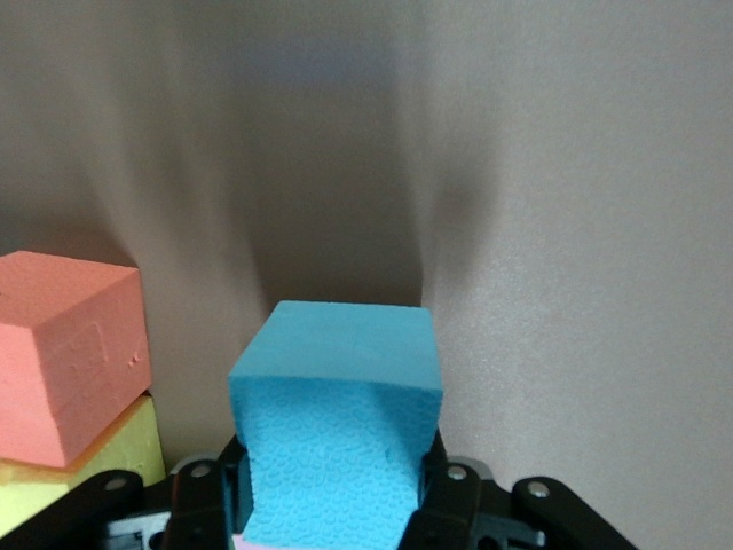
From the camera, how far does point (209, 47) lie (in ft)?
0.533

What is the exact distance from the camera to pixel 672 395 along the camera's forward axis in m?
0.188

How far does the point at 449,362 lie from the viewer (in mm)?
196

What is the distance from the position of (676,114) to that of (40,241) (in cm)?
26.3

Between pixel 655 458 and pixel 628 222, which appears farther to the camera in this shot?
pixel 655 458

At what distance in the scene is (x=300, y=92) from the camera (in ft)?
0.538

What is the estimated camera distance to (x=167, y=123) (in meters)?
0.174

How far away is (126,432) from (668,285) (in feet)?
0.794

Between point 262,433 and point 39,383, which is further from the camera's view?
point 39,383

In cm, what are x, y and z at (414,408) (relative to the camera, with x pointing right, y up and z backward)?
(1.2, -3.4, -11.9)

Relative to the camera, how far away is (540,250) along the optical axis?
174 mm

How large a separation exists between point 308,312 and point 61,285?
0.103 m

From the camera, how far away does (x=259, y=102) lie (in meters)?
0.167

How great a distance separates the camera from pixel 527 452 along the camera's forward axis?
208mm

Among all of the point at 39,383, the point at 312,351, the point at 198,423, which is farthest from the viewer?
the point at 198,423

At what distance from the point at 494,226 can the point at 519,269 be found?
21 millimetres

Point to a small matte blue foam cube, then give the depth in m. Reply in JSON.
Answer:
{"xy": [336, 424], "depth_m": 0.121}

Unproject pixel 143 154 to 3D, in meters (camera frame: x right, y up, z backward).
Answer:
(-0.092, 0.051, -0.180)
